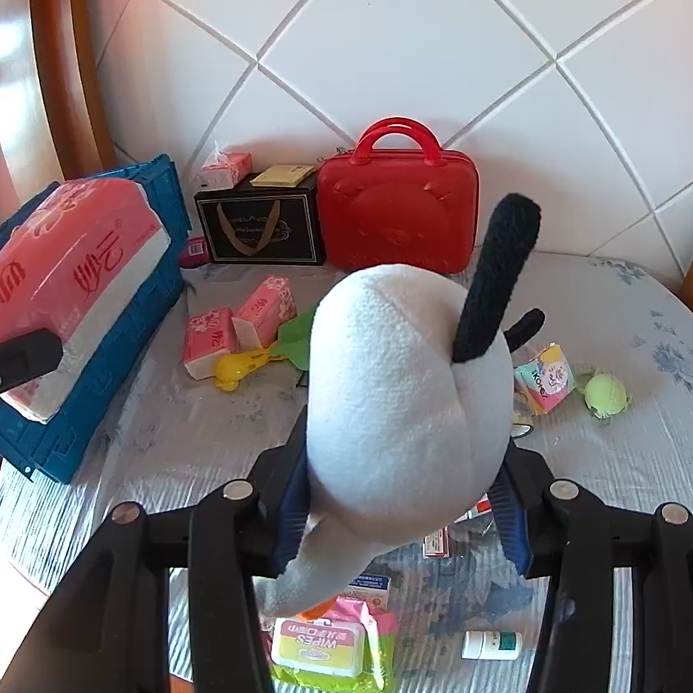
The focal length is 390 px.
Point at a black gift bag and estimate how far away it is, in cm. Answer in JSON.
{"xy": [262, 227], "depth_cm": 77.0}
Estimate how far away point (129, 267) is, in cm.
15.2
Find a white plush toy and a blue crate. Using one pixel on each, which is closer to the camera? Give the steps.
White plush toy: at (404, 395), depth ≈ 7.7 cm
Blue crate: at (100, 369), depth ≈ 46.0 cm
Compare the depths: 7.7 < 46.0
Closer: white plush toy
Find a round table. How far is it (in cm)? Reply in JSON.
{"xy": [683, 446], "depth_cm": 46.1}
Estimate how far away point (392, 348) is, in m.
0.079
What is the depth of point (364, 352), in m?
0.080
